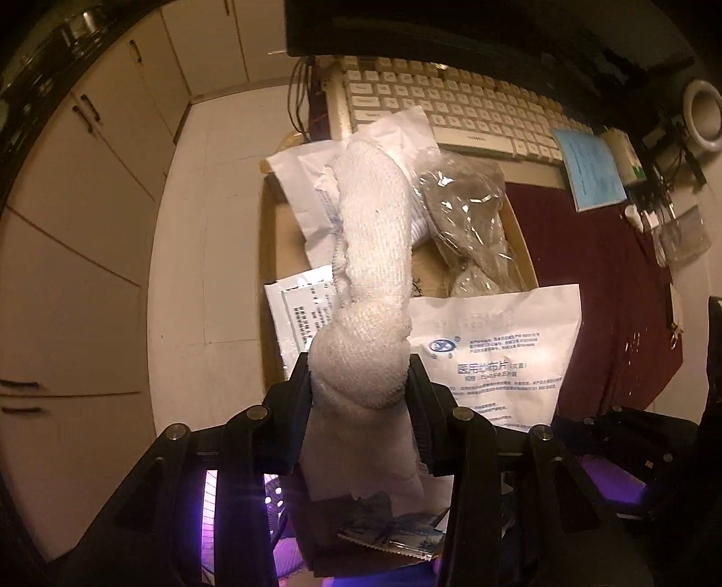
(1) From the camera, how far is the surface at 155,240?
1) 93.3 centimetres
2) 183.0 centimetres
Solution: 1) 93.3 centimetres
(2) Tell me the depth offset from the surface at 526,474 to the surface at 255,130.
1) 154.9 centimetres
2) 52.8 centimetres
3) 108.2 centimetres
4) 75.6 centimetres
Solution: 3) 108.2 centimetres
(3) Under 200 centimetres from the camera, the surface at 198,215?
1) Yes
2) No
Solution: 1) Yes
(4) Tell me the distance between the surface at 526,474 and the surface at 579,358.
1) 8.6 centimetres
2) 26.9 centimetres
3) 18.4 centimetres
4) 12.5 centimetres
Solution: 2) 26.9 centimetres
